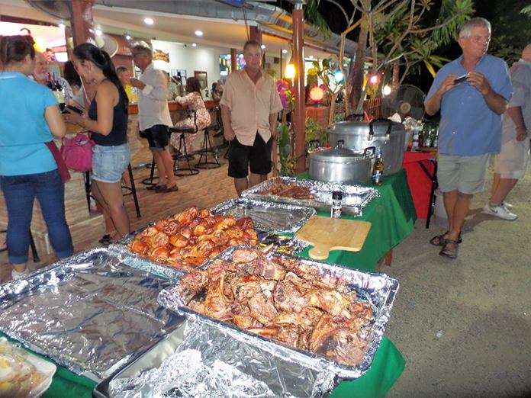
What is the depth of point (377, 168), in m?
2.662
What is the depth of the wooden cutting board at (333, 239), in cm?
165.4
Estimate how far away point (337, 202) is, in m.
1.938
